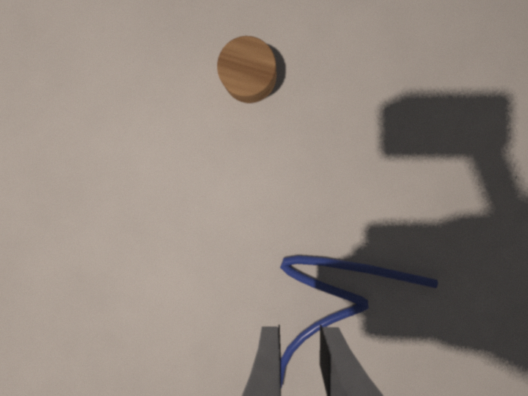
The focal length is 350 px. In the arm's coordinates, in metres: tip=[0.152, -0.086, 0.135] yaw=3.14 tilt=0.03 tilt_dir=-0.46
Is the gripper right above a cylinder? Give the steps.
Cylinder: at (247, 69)
Going straight down, the gripper lands at: (292, 276)
Gap right in the image ≈ -0.026 m
Gap up in the image ≈ 0.125 m
Image right, in the arm's axes = (cos(yaw), sin(yaw)) = (cos(3.14), sin(3.14)) = (-1.000, 0.002)
Image up, in the arm's axes = (-sin(yaw), cos(yaw)) = (-0.002, -1.000)
Move = gap right × image right + gap up × image up = -0.026 × (-1.000, 0.002) + 0.125 × (-0.002, -1.000) = (0.026, -0.125) m
Target = tip + move = (0.152, -0.086) + (0.026, -0.125) = (0.178, -0.211) m
Length of the move = √(0.026² + (-0.125)²) = 0.128 m
Lined up (within 0.02 m)? 0.128 ≥ 0.02, so no
